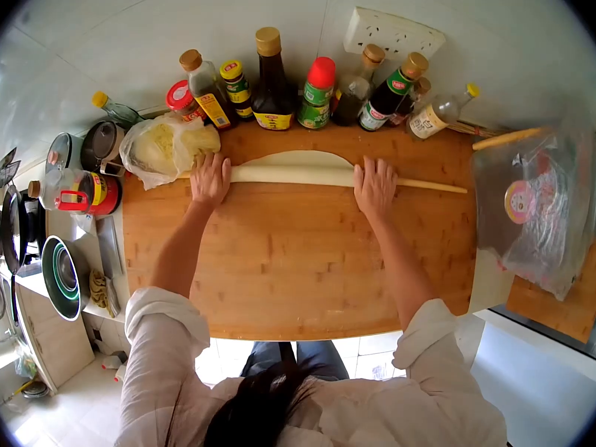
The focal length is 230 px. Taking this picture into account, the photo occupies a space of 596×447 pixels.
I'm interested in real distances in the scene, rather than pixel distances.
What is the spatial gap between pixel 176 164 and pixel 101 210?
270 millimetres

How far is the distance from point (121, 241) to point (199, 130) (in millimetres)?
366

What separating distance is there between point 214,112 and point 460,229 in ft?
2.156

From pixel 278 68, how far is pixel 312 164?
0.762 ft

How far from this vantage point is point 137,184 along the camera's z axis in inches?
18.63

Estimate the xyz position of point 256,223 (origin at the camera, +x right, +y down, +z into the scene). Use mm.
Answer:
(-91, -1, 496)

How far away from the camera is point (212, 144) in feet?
1.487

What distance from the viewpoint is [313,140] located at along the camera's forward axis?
1.598 ft

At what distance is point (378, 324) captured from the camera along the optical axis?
489 millimetres

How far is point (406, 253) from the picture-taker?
1.219 ft

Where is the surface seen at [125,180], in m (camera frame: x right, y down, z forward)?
(-0.464, -0.120, 0.481)

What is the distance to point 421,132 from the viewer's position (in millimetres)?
452

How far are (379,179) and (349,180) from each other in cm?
6.9

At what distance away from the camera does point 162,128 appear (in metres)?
0.416

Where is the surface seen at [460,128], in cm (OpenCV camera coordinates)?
(46.2, -27.3, 48.5)

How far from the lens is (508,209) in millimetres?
361

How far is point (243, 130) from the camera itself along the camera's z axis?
491 mm
